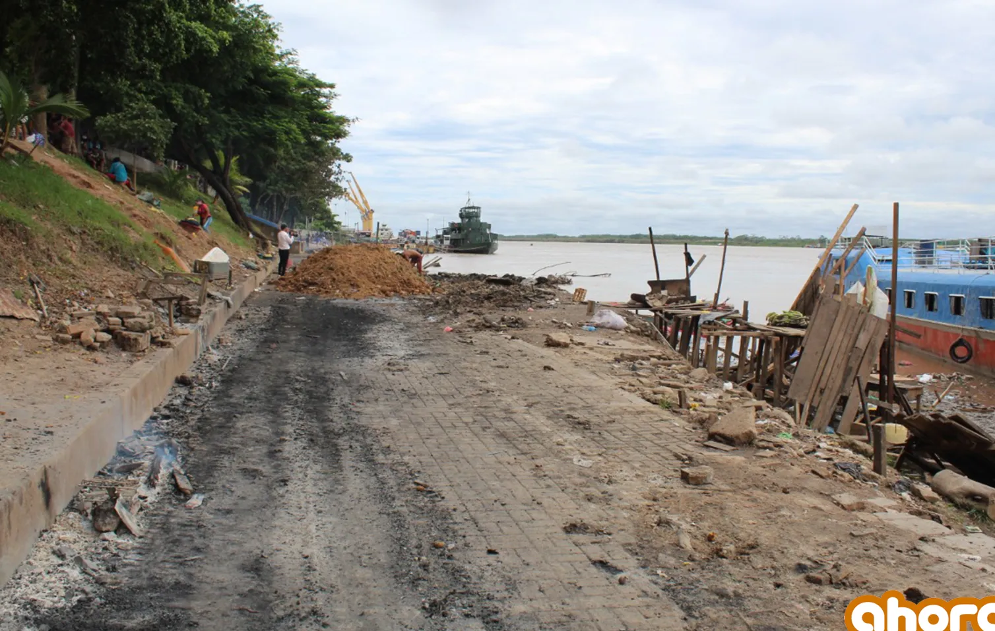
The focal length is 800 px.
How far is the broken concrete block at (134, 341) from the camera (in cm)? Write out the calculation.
Endpoints: (114, 340), (150, 342)
Actual size ~ 38.6 cm
Size in pixels = sqrt((150 - 114)**2 + (342 - 340)**2) = 36 px
Depth = focal length * actual size / size in pixels = 800 * 38.6 / 36 = 857.8 cm
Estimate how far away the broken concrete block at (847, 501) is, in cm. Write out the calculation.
Endpoints: (833, 495), (864, 508)
Actual size ~ 23.3 cm
Size in pixels = sqrt((864 - 833)**2 + (508 - 495)**2) = 34 px
Depth = focal length * actual size / size in pixels = 800 * 23.3 / 34 = 548.2 cm
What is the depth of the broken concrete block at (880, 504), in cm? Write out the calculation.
Endpoints: (866, 502), (897, 502)
Actual size ~ 22.0 cm
Size in pixels = 897 - 866 = 31 px
Depth = focal length * actual size / size in pixels = 800 * 22.0 / 31 = 567.7 cm
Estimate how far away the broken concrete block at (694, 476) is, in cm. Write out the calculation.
Endpoints: (680, 477), (713, 473)
Actual size ~ 24.4 cm
Size in pixels = sqrt((713 - 680)**2 + (477 - 473)**2) = 33 px
Depth = focal length * actual size / size in pixels = 800 * 24.4 / 33 = 591.5 cm
